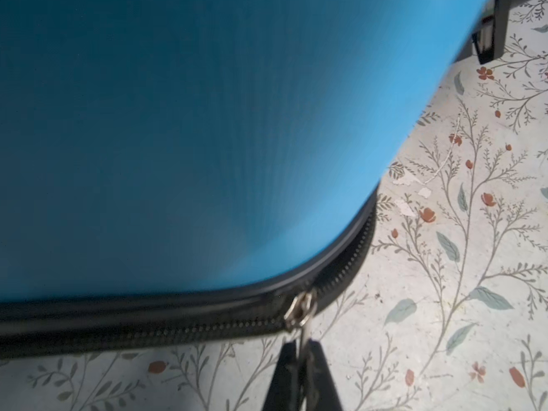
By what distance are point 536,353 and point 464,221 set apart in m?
0.09

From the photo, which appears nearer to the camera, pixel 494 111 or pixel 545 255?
pixel 545 255

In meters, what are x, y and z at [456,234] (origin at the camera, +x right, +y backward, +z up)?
(0.140, -0.202, -0.021)

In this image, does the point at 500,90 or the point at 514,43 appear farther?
the point at 514,43

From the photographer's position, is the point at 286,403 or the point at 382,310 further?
the point at 382,310

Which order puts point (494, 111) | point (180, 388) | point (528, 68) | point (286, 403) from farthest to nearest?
1. point (528, 68)
2. point (494, 111)
3. point (180, 388)
4. point (286, 403)

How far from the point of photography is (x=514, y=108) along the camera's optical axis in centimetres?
25.1

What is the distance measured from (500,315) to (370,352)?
96mm

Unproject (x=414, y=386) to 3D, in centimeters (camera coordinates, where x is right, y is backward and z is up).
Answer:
(8.6, -16.5, -10.3)

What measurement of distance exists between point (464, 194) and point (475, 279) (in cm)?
6.5

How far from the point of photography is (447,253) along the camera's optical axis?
196mm

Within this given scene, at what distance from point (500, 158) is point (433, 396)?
19.3 cm

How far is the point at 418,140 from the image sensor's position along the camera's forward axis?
235mm

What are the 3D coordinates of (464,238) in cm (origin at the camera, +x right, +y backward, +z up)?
(14.5, -20.0, -2.4)

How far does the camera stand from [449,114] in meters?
0.25

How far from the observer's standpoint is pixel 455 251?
19.7 cm

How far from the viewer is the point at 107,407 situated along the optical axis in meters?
0.16

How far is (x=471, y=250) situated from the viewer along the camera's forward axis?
19.7 cm

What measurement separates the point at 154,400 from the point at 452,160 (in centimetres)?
26.7

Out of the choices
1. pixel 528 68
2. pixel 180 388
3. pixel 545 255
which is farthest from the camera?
pixel 528 68

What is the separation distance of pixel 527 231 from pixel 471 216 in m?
0.05

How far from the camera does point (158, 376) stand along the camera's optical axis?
0.553ft

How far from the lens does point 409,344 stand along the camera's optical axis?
0.17 metres
